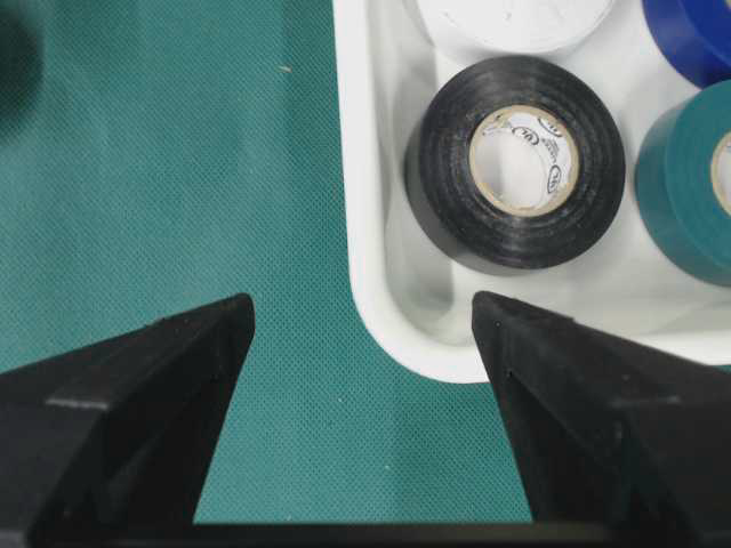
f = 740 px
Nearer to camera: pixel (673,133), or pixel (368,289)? pixel (368,289)
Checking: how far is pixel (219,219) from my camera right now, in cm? 24.1 cm
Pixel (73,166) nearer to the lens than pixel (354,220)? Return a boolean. false
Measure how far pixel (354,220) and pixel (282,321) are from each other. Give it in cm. 5.1 cm
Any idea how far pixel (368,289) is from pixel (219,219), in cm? 6.7 cm
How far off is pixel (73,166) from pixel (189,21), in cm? 6.2 cm
